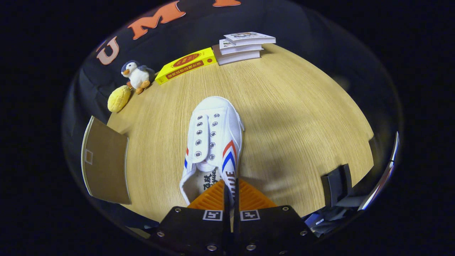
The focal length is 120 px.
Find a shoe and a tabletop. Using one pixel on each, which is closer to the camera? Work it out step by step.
Shoe: pixel (213, 142), depth ≈ 15.6 cm
Tabletop: pixel (295, 117), depth ≈ 19.5 cm
Compare the depths: 15.6 < 19.5
Closer: shoe
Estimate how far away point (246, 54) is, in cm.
30.0
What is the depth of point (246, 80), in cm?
26.9
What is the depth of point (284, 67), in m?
0.270
